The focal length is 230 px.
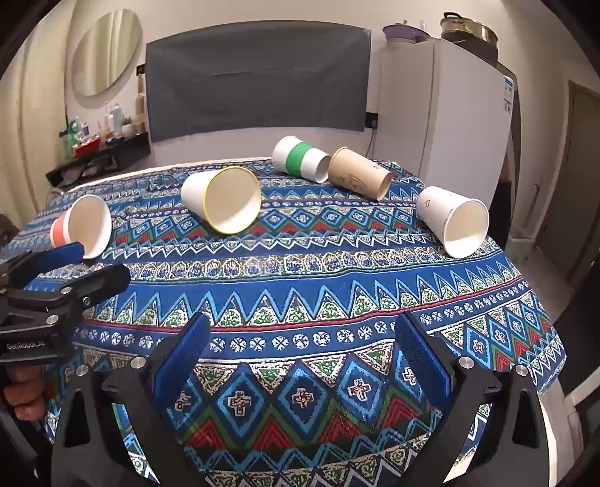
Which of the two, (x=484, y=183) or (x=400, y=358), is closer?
(x=400, y=358)

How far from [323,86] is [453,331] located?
45.70 inches

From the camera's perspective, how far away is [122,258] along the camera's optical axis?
8.03 inches

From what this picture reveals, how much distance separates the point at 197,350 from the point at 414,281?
189 mm

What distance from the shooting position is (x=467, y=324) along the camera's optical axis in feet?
0.502

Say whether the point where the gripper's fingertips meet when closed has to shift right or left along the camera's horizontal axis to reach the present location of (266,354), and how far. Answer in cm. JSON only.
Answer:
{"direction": "left", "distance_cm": 2.2}

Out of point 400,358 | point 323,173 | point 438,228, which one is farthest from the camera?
point 323,173

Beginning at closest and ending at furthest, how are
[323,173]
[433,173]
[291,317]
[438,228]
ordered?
1. [291,317]
2. [438,228]
3. [323,173]
4. [433,173]

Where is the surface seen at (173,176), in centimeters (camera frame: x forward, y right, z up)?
(43.4, -27.5, 16.1)

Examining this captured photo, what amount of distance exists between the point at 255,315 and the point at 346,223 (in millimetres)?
168

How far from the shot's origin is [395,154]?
912 millimetres

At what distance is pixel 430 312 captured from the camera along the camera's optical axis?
167mm

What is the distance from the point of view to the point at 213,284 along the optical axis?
0.614 ft

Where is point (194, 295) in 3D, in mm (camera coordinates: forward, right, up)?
(176, -87, -38)

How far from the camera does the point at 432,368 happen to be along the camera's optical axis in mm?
68

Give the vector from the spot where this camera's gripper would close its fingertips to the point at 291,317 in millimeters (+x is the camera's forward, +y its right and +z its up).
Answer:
(35, -7, -13)

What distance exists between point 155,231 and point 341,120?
1.087 metres

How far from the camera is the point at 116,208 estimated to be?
310 millimetres

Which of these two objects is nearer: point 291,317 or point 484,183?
point 291,317

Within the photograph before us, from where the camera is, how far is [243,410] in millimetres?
105

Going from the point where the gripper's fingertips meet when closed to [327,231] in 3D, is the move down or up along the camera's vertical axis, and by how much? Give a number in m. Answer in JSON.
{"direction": "up", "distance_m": 0.057}

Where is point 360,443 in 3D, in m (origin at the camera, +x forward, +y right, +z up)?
(0.088, 0.033, -0.104)

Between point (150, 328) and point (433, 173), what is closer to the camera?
point (150, 328)

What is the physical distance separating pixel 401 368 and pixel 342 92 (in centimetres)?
120.0

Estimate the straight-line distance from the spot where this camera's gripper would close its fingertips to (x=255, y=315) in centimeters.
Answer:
5.0

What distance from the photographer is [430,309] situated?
0.557 ft

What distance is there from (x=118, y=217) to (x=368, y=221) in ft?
1.221
